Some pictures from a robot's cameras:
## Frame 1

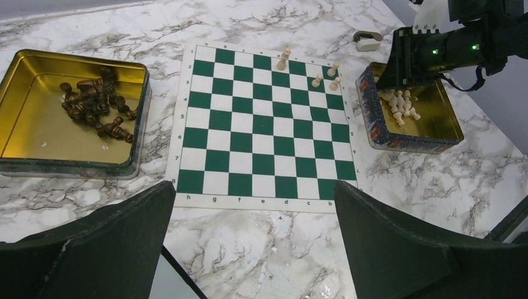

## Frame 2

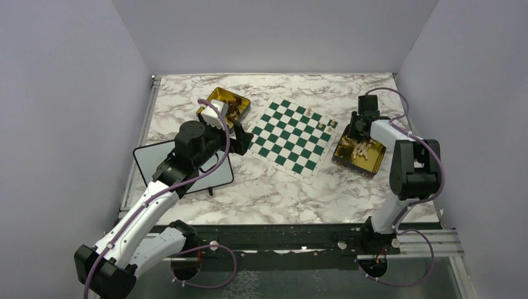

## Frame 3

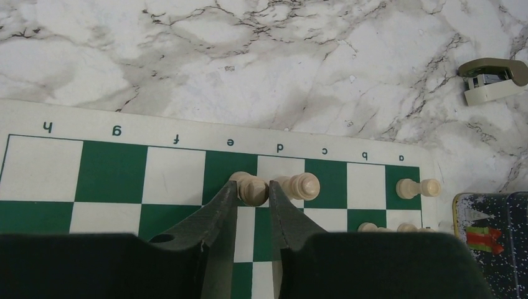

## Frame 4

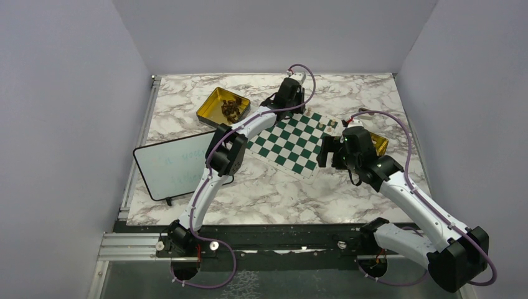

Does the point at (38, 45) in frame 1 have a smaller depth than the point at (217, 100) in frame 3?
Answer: no
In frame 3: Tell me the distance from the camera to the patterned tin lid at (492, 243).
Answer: 21.1 cm
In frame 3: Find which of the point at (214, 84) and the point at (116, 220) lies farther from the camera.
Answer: the point at (214, 84)
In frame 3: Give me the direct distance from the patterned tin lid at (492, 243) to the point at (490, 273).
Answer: 2.3 cm
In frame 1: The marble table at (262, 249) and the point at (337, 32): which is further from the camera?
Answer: the point at (337, 32)
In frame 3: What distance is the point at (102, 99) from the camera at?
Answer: 17.3 cm
